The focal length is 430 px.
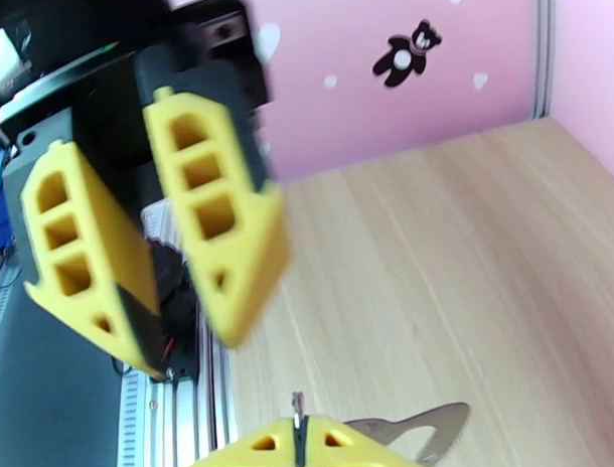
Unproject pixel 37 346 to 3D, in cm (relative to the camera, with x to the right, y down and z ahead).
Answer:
(-44.9, 19.2, 57.7)

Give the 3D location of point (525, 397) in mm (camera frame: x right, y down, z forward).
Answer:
(247, 184, 399)

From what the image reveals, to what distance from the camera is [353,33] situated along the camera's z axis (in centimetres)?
68.3

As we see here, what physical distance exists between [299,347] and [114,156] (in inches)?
16.54

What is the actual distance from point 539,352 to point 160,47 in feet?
1.631

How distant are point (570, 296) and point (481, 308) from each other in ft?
0.430

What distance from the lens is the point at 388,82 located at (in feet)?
2.465

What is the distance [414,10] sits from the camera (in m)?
0.669

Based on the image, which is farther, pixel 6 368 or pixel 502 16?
pixel 502 16

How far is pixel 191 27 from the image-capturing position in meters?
0.117

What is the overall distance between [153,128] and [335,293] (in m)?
0.484

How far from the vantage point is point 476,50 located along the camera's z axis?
2.402ft

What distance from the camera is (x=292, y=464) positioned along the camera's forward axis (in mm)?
70

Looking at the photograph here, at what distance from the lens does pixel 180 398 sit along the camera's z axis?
19.25 inches

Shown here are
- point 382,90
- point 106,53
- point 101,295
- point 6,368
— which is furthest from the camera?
point 382,90

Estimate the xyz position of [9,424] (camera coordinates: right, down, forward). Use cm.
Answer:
(-45.6, 29.8, 46.8)

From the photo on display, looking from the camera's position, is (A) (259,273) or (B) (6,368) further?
(B) (6,368)

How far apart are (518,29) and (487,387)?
699mm

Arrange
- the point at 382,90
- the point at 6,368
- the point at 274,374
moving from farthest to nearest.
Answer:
the point at 382,90 > the point at 6,368 > the point at 274,374

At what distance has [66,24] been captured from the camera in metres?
0.113

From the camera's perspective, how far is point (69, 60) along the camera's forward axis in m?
0.123

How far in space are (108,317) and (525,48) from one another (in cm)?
91.9
